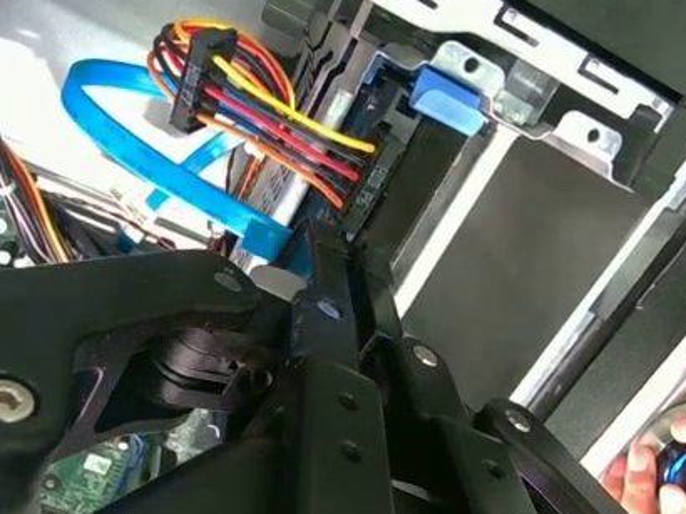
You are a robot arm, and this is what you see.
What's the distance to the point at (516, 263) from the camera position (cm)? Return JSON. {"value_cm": 24.7}
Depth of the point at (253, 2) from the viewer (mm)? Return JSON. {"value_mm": 293}
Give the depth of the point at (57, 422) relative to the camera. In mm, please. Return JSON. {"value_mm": 67}
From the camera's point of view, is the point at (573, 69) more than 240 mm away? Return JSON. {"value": false}
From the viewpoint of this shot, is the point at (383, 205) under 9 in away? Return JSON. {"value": true}
